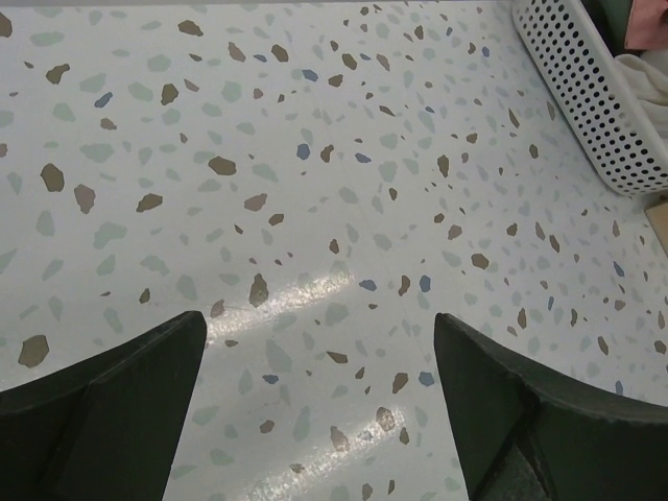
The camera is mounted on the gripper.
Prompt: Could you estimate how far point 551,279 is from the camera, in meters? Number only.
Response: 0.427

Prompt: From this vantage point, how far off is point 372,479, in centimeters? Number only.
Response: 29.7

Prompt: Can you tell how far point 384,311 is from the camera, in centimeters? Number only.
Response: 33.9

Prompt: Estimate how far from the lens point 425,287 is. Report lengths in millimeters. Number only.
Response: 361

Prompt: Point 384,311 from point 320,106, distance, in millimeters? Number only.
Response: 192

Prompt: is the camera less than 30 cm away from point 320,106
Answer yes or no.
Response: no

